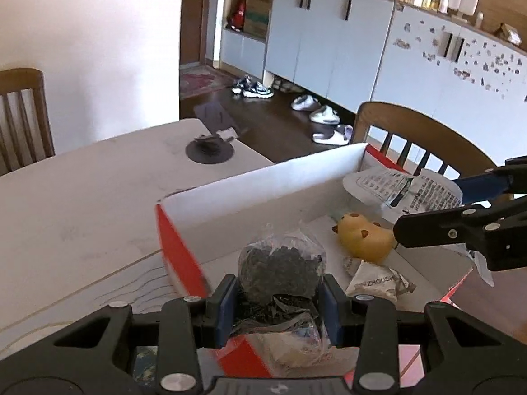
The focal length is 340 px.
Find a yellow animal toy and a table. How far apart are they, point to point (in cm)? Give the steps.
Yellow animal toy: pixel (365, 240), depth ≈ 38.1 cm
Table: pixel (33, 217), depth ≈ 38.2 cm
Offset across the image ≈ 44.3 cm
Depth offset = 38.2 − 38.1 = 0.1 cm
Distance = √(offset across the image² + depth offset²) = √(44.3² + 0.1²) = 44.3 cm
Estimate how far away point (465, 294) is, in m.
1.349
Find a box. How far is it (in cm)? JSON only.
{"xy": [263, 190], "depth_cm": 36.7}
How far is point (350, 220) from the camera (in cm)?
40.3
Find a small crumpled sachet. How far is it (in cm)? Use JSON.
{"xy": [379, 283], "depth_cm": 33.4}
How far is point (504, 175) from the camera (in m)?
0.178
